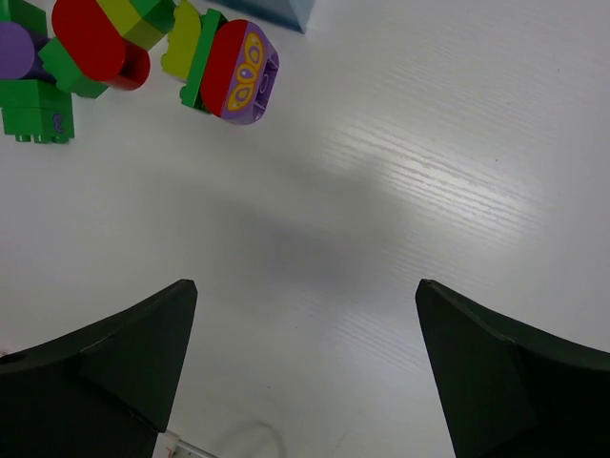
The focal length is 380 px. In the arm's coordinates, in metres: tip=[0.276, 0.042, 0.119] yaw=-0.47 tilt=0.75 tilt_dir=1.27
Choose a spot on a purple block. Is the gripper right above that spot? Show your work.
Purple block: at (22, 43)
Spot straight below the gripper: (334, 241)
Gap right in the image ≈ -0.216 m
Gap up in the image ≈ 0.140 m
Image right, in the arm's axes = (cos(yaw), sin(yaw)) = (cos(-0.47), sin(-0.47)) = (0.892, -0.453)
Image up, in the arm's axes = (-sin(yaw), cos(yaw)) = (0.453, 0.892)
Move = gap right × image right + gap up × image up = -0.216 × (0.892, -0.453) + 0.140 × (0.453, 0.892) = (-0.129, 0.223) m
New position = tip + move = (0.276, 0.042) + (-0.129, 0.223) = (0.147, 0.265) m
Length of the move = √((-0.129)² + 0.223²) = 0.258 m
Lined up (within 0.02 m)? 0.258 ≥ 0.02, so no
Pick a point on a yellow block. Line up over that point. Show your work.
Yellow block: at (183, 38)
Spot straight below the gripper: (334, 241)
Gap right in the image ≈ -0.097 m
Gap up in the image ≈ 0.137 m
Image right, in the arm's axes = (cos(yaw), sin(yaw)) = (cos(-0.47), sin(-0.47)) = (0.892, -0.453)
Image up, in the arm's axes = (-sin(yaw), cos(yaw)) = (0.453, 0.892)
Move = gap right × image right + gap up × image up = -0.097 × (0.892, -0.453) + 0.137 × (0.453, 0.892) = (-0.024, 0.166) m
New position = tip + move = (0.276, 0.042) + (-0.024, 0.166) = (0.252, 0.208) m
Length of the move = √((-0.024)² + 0.166²) = 0.168 m
Lined up to begin with (within 0.02 m)? 0.168 ≥ 0.02, so no
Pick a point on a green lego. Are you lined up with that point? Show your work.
Green lego: at (58, 62)
Spot straight below the gripper: (334, 241)
Gap right in the image ≈ -0.190 m
Gap up in the image ≈ 0.127 m
Image right, in the arm's axes = (cos(yaw), sin(yaw)) = (cos(-0.47), sin(-0.47)) = (0.892, -0.453)
Image up, in the arm's axes = (-sin(yaw), cos(yaw)) = (0.453, 0.892)
Move = gap right × image right + gap up × image up = -0.190 × (0.892, -0.453) + 0.127 × (0.453, 0.892) = (-0.112, 0.199) m
New position = tip + move = (0.276, 0.042) + (-0.112, 0.199) = (0.164, 0.241) m
Length of the move = √((-0.112)² + 0.199²) = 0.228 m
Lined up (within 0.02 m)? 0.228 ≥ 0.02, so no
